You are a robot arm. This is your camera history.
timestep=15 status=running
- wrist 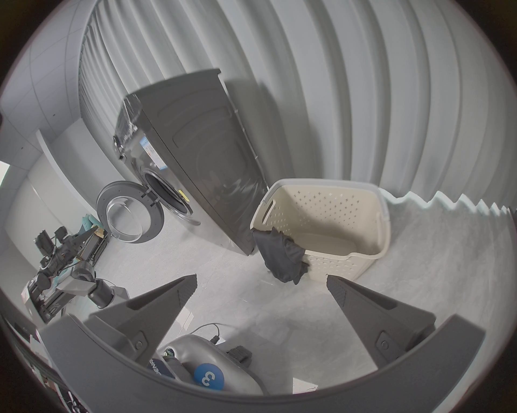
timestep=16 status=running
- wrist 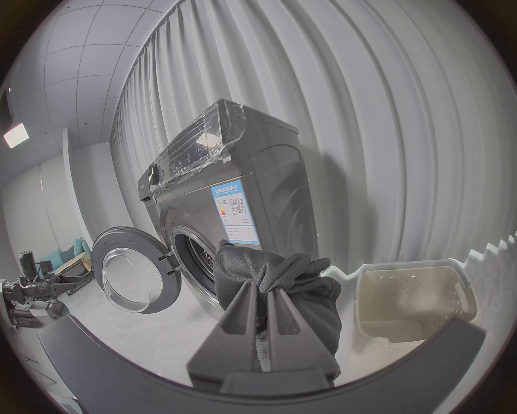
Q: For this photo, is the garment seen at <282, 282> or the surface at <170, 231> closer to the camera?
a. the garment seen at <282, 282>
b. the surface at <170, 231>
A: a
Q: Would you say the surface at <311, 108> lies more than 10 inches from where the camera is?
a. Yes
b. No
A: a
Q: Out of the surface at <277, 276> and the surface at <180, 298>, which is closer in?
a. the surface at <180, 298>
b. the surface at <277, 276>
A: b
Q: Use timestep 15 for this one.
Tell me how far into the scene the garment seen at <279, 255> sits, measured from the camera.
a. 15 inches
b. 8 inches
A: a
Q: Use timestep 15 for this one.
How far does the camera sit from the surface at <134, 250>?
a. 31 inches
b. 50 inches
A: b
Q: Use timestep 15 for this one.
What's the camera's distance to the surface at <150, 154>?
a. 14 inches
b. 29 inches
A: a
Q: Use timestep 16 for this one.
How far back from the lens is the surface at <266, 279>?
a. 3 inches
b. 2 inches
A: a
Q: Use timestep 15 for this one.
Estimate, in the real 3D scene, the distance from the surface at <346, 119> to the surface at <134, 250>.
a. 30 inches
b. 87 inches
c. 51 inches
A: b
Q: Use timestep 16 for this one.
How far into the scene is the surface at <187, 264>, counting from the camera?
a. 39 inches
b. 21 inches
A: b
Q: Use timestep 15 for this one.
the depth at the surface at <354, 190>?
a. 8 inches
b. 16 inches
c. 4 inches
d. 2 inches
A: b
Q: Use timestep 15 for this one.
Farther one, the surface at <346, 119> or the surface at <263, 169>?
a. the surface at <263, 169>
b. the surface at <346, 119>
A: a
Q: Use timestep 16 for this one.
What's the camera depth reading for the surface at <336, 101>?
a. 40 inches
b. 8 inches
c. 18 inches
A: c
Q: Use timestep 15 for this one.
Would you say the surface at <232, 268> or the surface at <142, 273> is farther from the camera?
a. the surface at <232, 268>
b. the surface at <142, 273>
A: b
